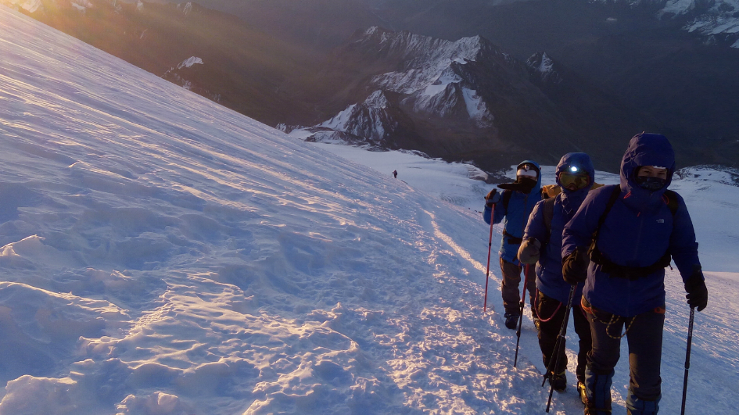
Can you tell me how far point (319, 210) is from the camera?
32.5 feet

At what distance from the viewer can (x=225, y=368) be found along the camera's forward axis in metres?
4.09

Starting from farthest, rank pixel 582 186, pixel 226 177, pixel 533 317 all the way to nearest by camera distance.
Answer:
pixel 226 177
pixel 533 317
pixel 582 186

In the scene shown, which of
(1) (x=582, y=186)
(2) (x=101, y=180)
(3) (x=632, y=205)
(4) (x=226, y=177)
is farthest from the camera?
(4) (x=226, y=177)

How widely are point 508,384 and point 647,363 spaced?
154 cm

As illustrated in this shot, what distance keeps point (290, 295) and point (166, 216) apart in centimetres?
213

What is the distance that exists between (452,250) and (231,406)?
26.1ft

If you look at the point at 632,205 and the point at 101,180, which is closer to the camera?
the point at 632,205

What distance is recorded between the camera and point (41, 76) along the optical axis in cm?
1295

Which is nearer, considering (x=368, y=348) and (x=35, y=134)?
(x=368, y=348)

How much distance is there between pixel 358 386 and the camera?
436 cm

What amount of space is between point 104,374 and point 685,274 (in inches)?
184

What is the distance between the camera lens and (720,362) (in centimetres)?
692

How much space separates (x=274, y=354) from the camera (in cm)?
446

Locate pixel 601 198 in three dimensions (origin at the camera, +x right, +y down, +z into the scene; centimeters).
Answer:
(195, -8, 384)

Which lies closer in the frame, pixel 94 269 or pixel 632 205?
pixel 632 205

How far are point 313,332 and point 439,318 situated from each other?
198 centimetres

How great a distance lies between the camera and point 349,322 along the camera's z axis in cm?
559

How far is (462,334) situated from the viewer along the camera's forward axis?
595 cm

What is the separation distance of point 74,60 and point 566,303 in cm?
2046

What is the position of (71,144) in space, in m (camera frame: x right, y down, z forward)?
(-4.93, -1.04, 7.95)

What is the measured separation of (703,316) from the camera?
9658 millimetres

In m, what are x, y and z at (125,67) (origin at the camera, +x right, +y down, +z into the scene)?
(-12.65, -7.29, 24.75)
